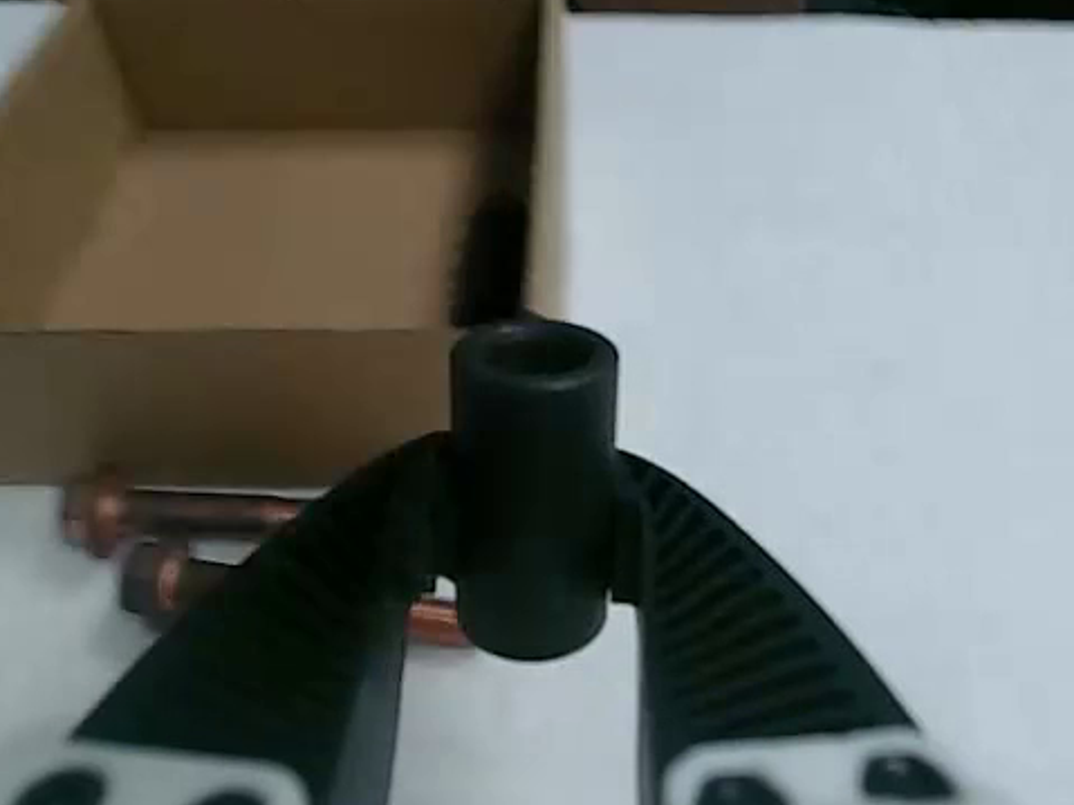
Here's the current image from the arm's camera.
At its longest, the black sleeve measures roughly 41 millimeters.
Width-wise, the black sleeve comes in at 20 millimeters.
